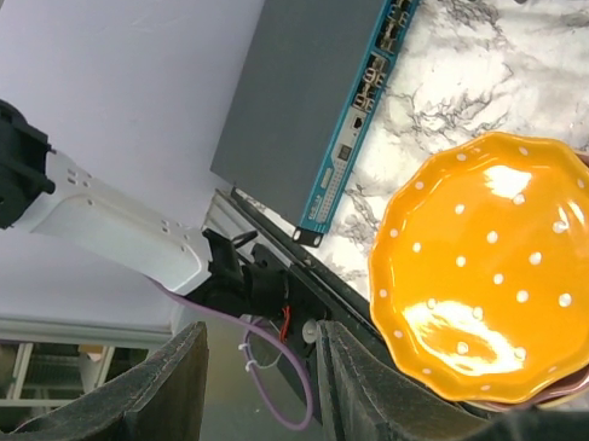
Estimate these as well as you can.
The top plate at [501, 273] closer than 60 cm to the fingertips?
Yes
